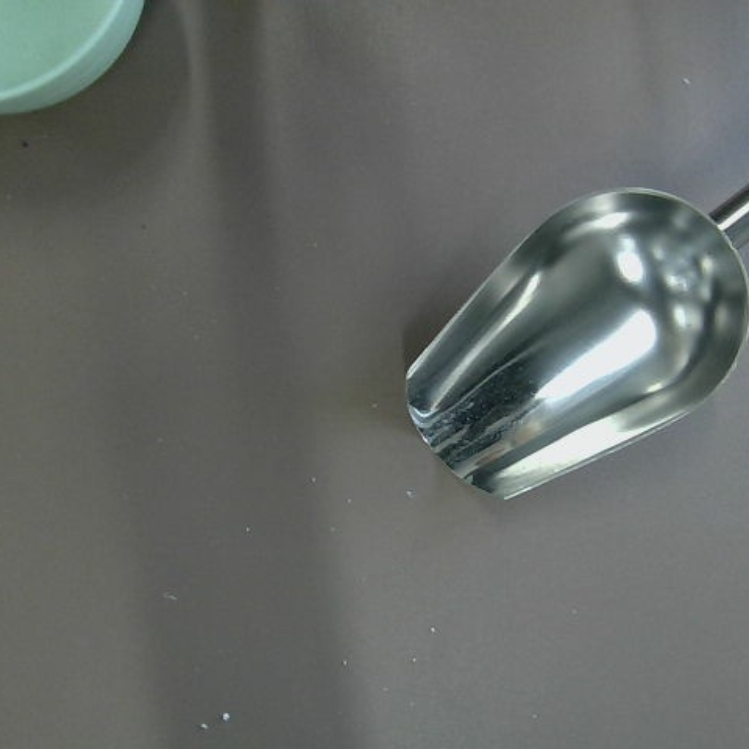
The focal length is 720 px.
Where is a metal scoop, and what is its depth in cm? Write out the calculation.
Position in the image: (590, 351)
Endpoints: (636, 189), (728, 374)
Span in the image = sqrt((728 - 636)^2 + (374 - 189)^2) = 207 px
Physical span: about 8.3 cm
Distance from the camera = focal length * physical span / span in the image = 720 * 8.3 / 207 = 28.9 cm
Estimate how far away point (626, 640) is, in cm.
33.1
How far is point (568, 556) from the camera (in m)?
0.330
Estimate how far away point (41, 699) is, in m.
0.329
